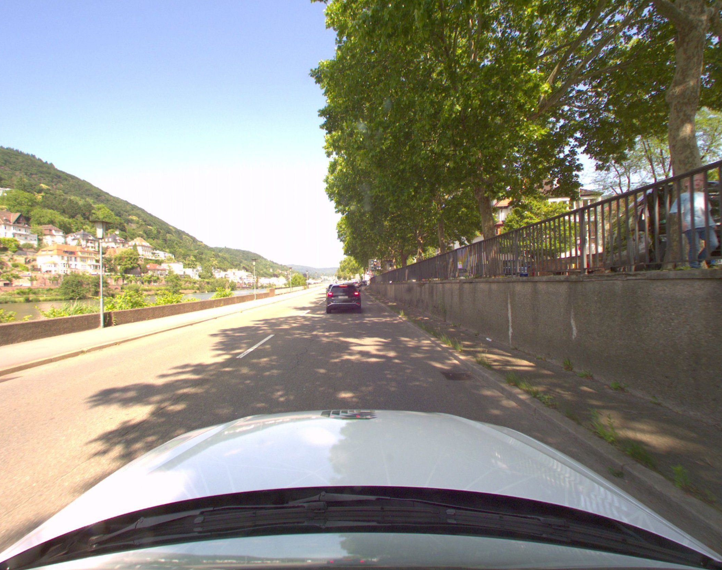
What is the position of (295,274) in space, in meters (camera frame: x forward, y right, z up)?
(73.35, -14.66, 2.39)

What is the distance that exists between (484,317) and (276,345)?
525 centimetres

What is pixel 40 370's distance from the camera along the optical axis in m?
6.51

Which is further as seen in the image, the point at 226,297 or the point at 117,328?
the point at 226,297

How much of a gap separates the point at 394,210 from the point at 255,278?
2225 centimetres

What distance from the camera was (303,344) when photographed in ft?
27.3

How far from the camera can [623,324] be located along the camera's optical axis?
4263mm

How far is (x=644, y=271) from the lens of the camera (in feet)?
12.8

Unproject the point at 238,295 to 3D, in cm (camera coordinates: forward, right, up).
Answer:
(2883, -1090, -93)

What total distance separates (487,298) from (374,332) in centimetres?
365

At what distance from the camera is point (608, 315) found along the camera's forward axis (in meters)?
4.48

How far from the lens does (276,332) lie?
34.1 feet

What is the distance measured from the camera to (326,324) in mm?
12373

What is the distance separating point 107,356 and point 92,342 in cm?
217

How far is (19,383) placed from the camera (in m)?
5.53

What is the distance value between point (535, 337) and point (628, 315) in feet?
6.84

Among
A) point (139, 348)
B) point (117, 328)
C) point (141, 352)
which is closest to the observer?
point (141, 352)

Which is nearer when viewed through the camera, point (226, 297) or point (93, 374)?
point (93, 374)

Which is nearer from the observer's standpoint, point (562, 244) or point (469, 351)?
point (562, 244)

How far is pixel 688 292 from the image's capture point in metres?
3.47

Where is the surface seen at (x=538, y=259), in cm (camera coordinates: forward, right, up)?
(640, 328, 47)

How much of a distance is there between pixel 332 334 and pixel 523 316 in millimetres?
5310

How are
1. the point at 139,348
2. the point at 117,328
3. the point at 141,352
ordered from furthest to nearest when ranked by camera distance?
the point at 117,328, the point at 139,348, the point at 141,352
